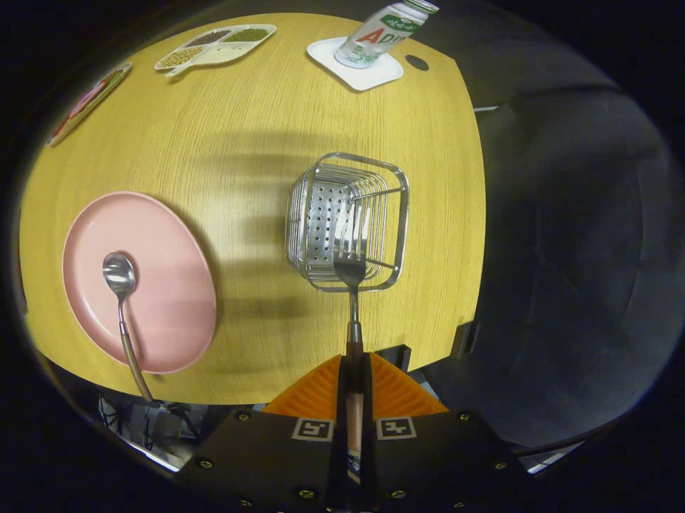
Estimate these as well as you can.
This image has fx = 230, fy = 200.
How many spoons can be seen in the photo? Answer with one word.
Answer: One
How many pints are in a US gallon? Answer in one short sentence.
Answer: There are eight pints in a US gallon.
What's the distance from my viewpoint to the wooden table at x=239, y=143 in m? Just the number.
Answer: 0.202
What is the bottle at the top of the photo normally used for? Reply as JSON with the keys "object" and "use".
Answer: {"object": "bottle", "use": "holding a drink"}
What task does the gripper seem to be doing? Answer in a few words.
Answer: Putting a fork in a metal basket
